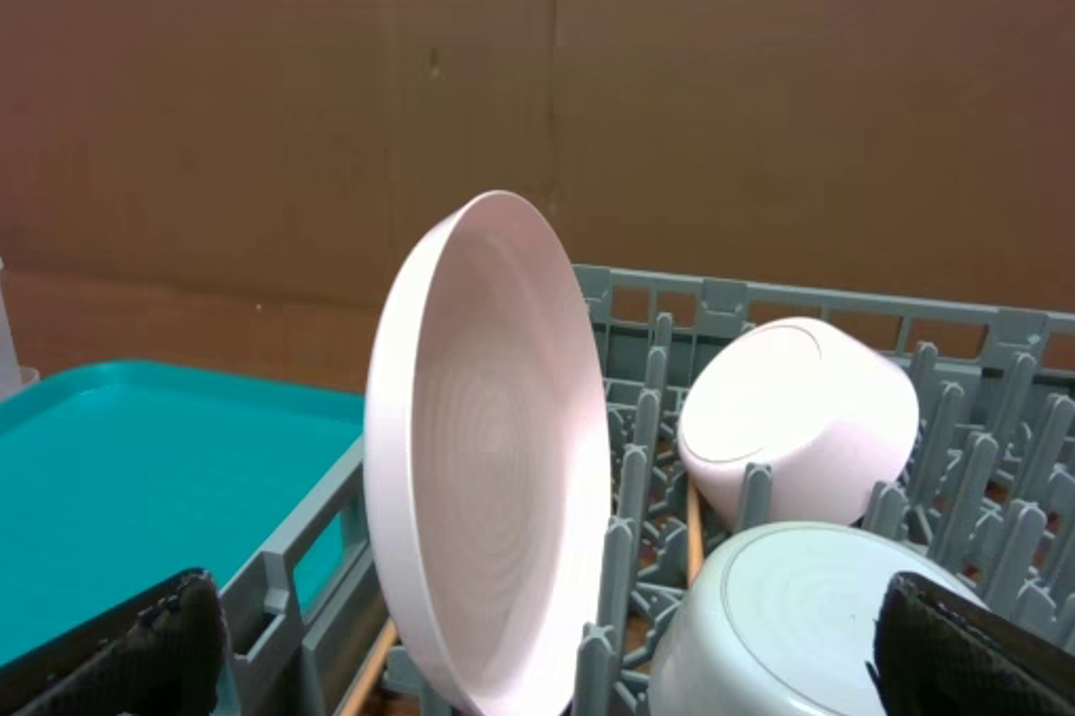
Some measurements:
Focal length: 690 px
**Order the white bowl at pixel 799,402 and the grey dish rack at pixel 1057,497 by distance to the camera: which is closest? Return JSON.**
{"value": "white bowl"}

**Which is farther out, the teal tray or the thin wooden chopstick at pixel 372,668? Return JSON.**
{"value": "teal tray"}

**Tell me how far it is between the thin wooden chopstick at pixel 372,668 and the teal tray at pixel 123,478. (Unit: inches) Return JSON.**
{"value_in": 9.5}

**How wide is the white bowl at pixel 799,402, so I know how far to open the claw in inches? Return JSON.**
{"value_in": 4.1}

